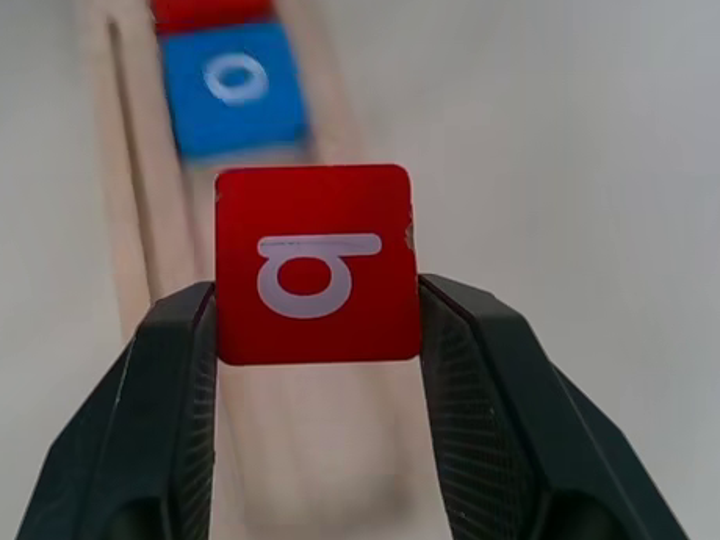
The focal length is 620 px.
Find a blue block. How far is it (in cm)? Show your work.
Position in the image: (234, 91)
Endpoints: (169, 100), (295, 78)
Size in pixels = sqrt((295 - 169)^2 + (100 - 78)^2) = 128 px
Real size ≈ 3.1 cm
Depth = focal length * real size / size in pixels = 620 * 3.1 / 128 = 15.0 cm
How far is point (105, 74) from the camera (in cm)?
15.8
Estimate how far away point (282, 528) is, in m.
0.126
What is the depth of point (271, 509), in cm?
12.8
